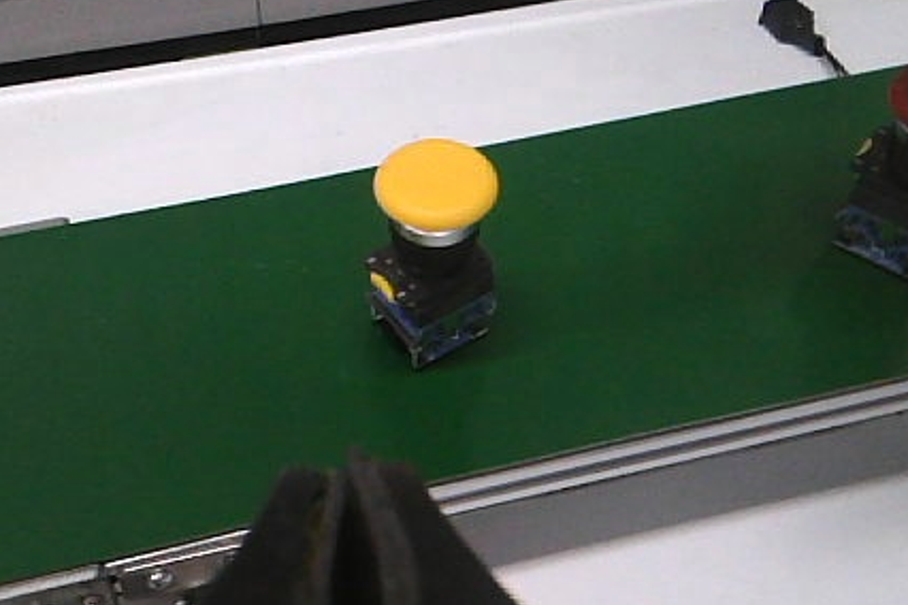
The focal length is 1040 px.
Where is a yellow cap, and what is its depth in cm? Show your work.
Location: (438, 184)
Endpoints: (374, 185), (497, 185)
Apparent size = 497 - 374 = 123 px
Actual size ≈ 3.7 cm
Distance = focal length · actual size / apparent size = 1040 · 3.7 / 123 = 31.3 cm
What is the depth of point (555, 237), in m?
0.404
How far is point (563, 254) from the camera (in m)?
0.398
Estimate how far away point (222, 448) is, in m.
0.349
